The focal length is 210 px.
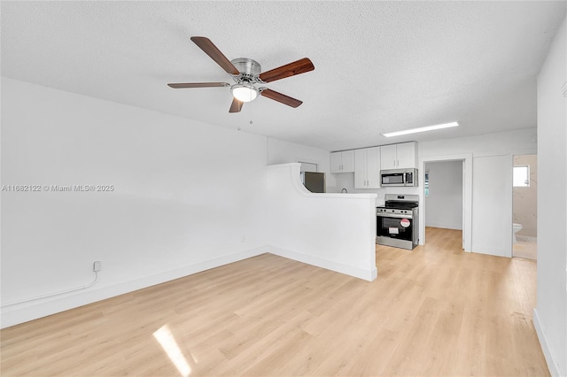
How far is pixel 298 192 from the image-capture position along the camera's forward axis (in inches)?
157

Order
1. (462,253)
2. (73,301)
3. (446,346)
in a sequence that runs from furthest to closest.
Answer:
1. (462,253)
2. (73,301)
3. (446,346)

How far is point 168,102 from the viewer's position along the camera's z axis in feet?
8.71

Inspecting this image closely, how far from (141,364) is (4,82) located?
2913 mm

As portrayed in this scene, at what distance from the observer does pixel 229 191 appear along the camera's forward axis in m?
3.81

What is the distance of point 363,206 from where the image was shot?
3102 mm

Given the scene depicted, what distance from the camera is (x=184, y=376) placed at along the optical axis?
1.50m

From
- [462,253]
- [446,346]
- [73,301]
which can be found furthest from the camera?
[462,253]

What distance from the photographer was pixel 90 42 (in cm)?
156

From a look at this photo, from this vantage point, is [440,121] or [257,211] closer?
[440,121]

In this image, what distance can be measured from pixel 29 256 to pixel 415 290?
4.35 metres

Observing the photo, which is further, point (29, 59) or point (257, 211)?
point (257, 211)

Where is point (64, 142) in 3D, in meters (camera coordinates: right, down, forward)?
(-2.43, -0.51, 2.36)

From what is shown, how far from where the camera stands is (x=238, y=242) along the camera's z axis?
3.96m

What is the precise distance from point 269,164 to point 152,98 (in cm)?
242

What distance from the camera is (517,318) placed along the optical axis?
83.8 inches

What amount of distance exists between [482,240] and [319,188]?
3.45 metres

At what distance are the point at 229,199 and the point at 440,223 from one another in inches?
260

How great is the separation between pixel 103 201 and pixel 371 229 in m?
3.51

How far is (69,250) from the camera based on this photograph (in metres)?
2.36

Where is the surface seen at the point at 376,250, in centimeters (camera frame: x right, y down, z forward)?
(197, 132, 450)

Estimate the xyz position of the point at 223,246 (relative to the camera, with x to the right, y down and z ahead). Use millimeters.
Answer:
(-1046, 1015, 3729)

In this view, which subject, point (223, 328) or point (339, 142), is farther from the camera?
point (339, 142)
